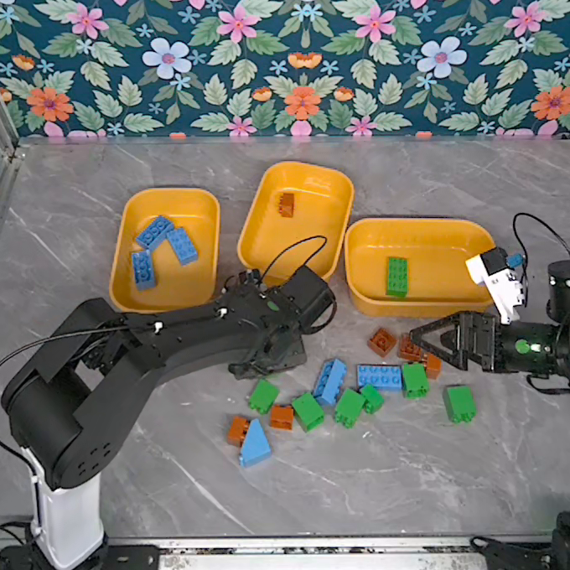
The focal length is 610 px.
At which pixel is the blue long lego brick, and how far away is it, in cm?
(162, 225), 106.4 cm
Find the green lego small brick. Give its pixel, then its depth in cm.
(350, 404), 86.7 cm
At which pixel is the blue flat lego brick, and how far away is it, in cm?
(386, 375), 90.2 cm
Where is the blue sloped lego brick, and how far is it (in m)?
(255, 449), 0.824 m
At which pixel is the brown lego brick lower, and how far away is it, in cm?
(282, 416), 86.9 cm
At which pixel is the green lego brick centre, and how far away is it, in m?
(414, 376), 0.895 m
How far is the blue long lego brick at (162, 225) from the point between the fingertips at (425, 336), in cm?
49.4
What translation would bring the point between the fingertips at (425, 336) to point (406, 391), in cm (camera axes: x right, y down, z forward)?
0.0, 10.3, 10.7
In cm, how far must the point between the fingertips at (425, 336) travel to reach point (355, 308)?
20.1
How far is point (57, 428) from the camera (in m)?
0.481
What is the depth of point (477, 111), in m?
1.212
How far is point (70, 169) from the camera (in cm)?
117.5
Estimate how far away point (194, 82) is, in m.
1.157
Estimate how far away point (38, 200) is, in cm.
113.9
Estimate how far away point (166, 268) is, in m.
1.025
